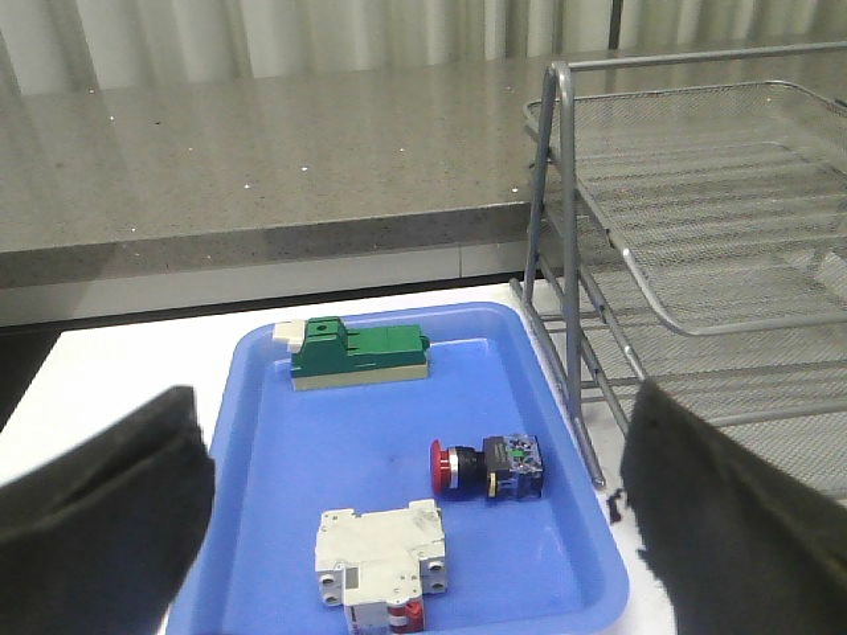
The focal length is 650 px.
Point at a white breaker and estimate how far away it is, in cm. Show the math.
Location: (380, 558)
Edge pixels: (317, 576), (445, 563)
Apparent span = sqrt((445 - 317)^2 + (576 - 563)^2) = 129 px
True span ≈ 7.4 cm
Depth = focal length * true span / apparent span = 650 * 7.4 / 129 = 37.3 cm
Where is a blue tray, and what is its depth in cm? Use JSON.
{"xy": [536, 568], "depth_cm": 40.6}
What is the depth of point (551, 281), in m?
0.56
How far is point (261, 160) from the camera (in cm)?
78.8
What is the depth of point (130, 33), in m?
1.07
